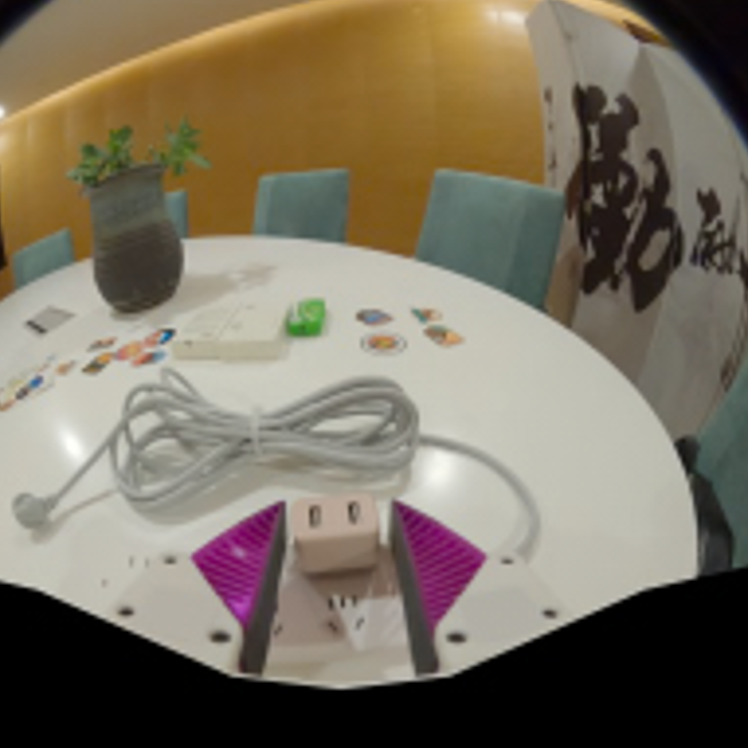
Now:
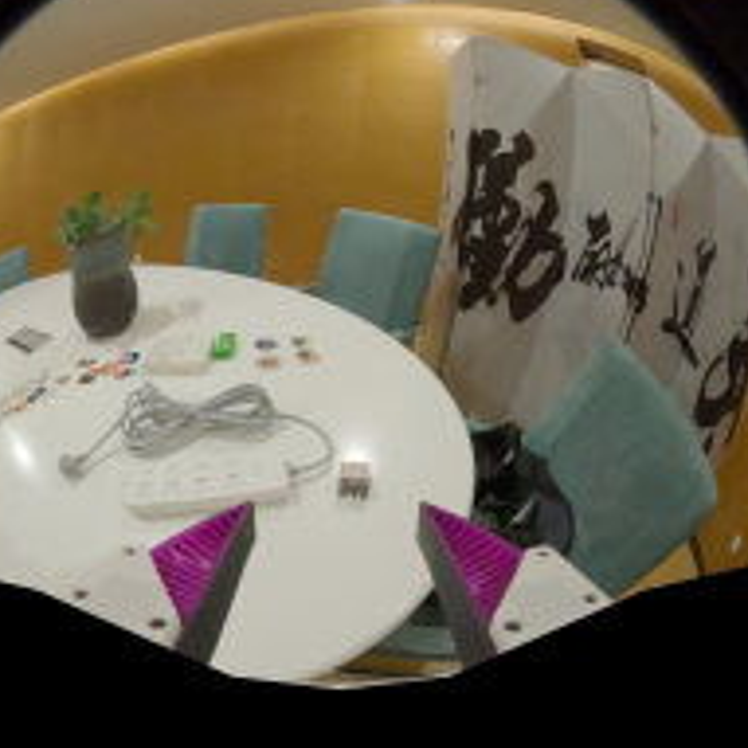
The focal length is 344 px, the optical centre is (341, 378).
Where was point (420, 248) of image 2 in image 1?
[544, 212]
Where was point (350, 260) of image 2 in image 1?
[455, 228]
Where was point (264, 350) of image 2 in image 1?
[371, 324]
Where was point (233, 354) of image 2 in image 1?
[322, 329]
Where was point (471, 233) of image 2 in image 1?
[593, 200]
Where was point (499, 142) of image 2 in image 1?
[605, 101]
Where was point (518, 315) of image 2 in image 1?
[640, 302]
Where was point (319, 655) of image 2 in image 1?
out of view
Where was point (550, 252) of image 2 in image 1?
[667, 230]
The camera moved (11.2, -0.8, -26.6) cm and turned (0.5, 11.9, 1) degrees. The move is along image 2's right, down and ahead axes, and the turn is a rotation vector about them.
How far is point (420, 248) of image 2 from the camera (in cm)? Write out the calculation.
Same point in image 1: (544, 212)
Lens distortion: too large to triangulate
Depth by eye ~ 111.1 cm
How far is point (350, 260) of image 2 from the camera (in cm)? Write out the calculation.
Same point in image 1: (455, 228)
Lens distortion: too large to triangulate
Depth by eye ~ 131.3 cm
